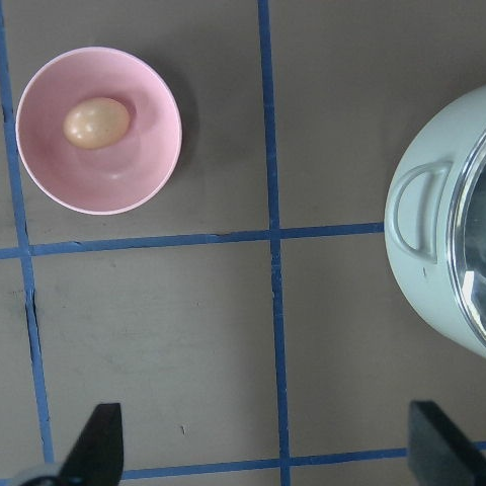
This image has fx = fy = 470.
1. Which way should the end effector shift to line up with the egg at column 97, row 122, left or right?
I'm going with left.
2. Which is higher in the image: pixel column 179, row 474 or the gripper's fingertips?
In the image, the gripper's fingertips appear higher than pixel column 179, row 474.
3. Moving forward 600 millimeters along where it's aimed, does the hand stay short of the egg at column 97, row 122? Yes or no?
no
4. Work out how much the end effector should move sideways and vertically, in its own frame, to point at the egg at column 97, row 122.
Shift 123 millimeters left and 137 millimeters up.
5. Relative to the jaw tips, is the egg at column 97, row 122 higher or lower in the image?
The egg at column 97, row 122 is higher in the image.
